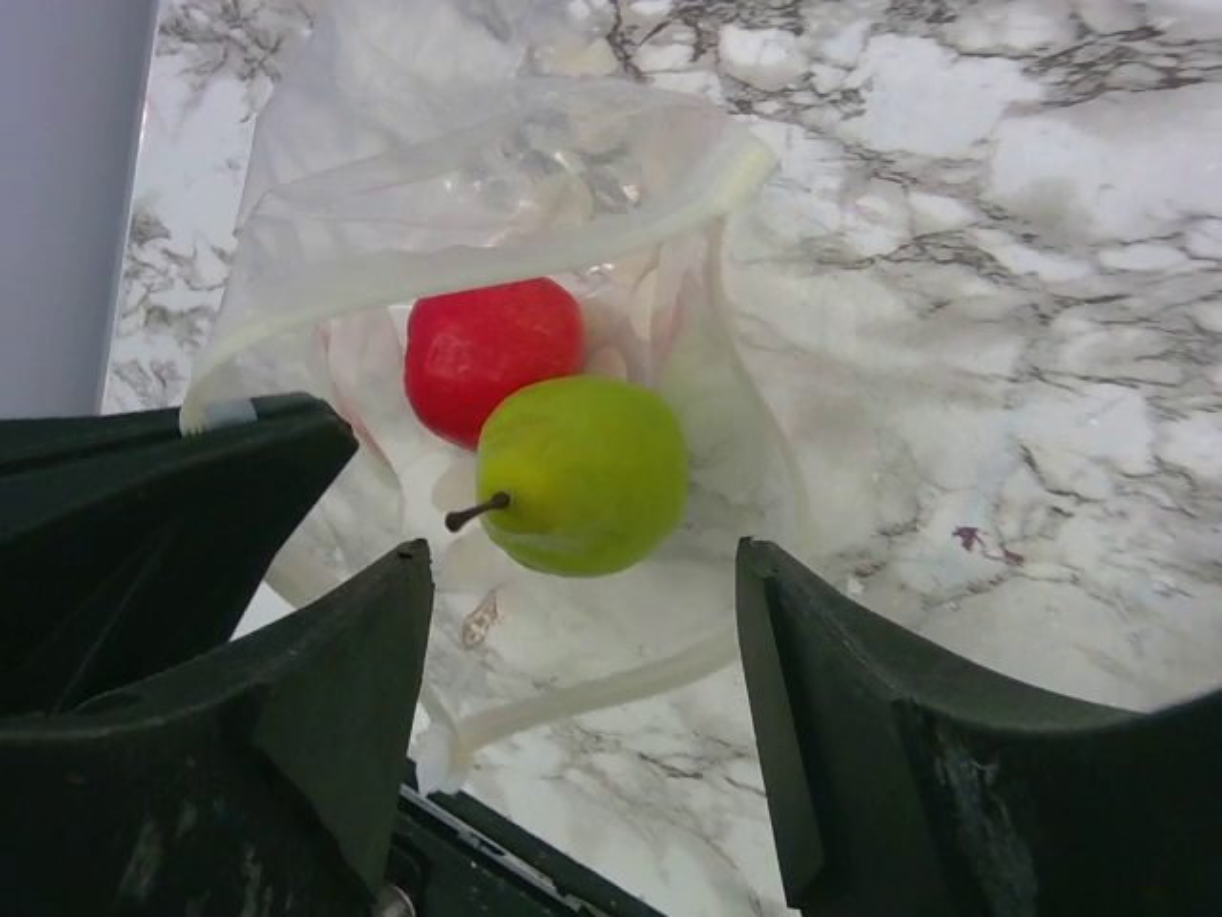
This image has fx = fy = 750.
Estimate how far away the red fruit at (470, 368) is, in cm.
28.3
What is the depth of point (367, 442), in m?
0.40
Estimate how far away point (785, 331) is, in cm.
30.0
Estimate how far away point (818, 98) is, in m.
0.29
